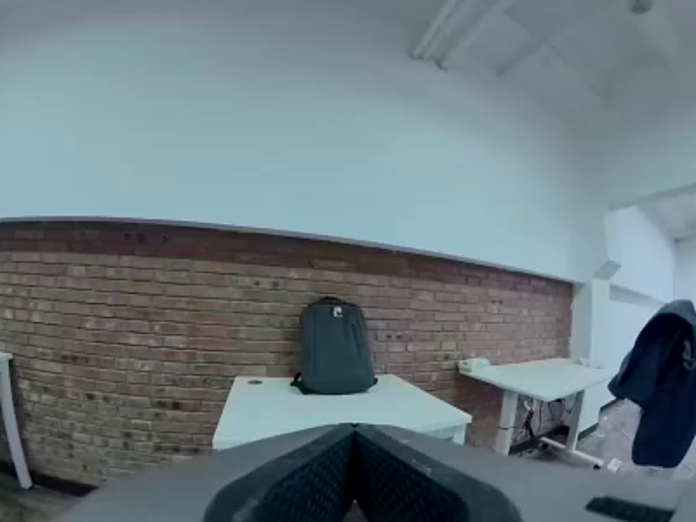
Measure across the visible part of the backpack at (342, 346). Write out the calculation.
Actual size ≈ 27.0 cm
Endpoints: (301, 346), (368, 346)
Apparent size = 368 − 301 = 67 px
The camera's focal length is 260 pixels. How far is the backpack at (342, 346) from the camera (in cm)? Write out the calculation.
Depth = focal length × actual size / apparent size = 260 × 27.0 / 67 = 104.8 cm
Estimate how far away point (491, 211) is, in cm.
142.5
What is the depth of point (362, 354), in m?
1.052
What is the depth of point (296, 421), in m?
0.719
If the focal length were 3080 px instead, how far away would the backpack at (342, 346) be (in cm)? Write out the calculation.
Depth = focal length × actual size / apparent size = 3080 × 27.0 / 67 = 1241.2 cm
